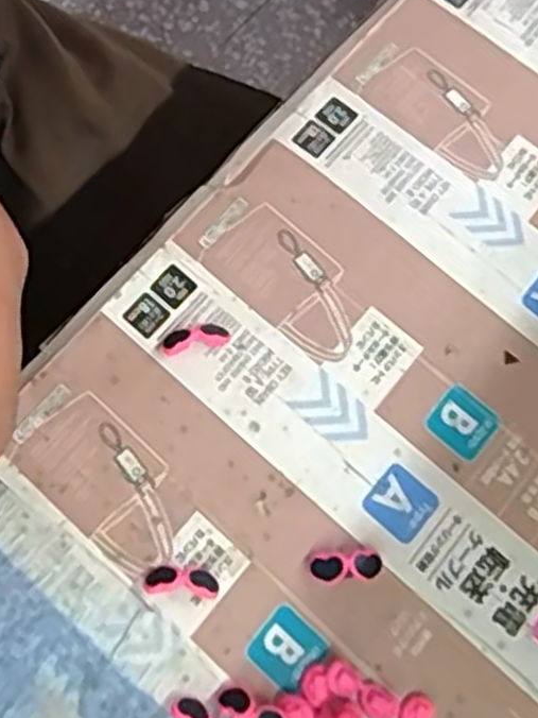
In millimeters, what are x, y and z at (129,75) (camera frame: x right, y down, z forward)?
(-77, -158, 452)

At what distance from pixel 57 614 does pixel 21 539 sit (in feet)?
0.085

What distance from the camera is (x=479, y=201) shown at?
0.329 metres

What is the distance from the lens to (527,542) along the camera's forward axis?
0.303 metres

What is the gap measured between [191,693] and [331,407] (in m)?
0.101

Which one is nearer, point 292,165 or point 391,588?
point 391,588

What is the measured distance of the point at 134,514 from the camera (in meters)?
0.285

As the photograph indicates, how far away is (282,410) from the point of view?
301 mm

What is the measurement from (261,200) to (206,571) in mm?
133

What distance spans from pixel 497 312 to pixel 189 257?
0.114 metres

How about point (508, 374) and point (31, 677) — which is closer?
point (31, 677)

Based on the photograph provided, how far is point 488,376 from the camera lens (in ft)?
1.032

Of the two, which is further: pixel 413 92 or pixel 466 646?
pixel 413 92

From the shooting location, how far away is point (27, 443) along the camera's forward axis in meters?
0.285

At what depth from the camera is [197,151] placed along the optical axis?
0.454 m

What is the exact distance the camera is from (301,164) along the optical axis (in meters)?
0.322

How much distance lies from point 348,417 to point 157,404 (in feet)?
0.217

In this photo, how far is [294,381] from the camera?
30.4cm

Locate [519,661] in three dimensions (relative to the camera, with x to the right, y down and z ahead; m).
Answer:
(0.077, 0.093, 0.295)

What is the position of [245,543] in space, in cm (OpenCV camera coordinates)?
(-0.9, 5.9, 28.9)

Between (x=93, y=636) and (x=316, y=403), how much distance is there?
4.15 inches
